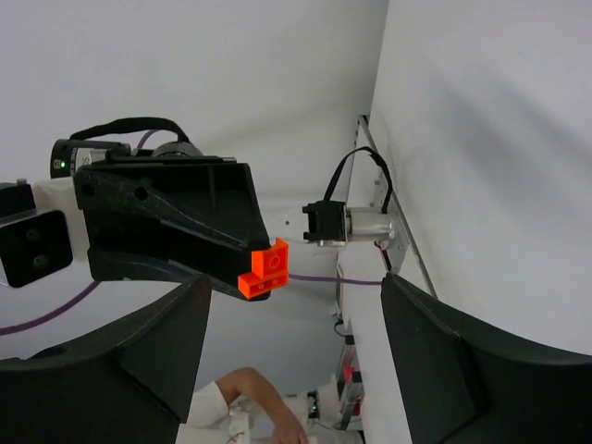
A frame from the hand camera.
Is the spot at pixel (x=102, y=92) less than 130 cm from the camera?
Yes.
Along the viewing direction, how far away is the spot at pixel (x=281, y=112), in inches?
Around 35.3 in.
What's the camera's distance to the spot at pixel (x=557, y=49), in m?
Its depth is about 0.280 m.
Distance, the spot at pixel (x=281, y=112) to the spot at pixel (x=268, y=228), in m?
0.381 m or so.
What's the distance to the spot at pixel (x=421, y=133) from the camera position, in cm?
Approximately 54.4 cm.
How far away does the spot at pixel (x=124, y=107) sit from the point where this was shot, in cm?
The spot at pixel (x=124, y=107) sits about 85.5 cm away.
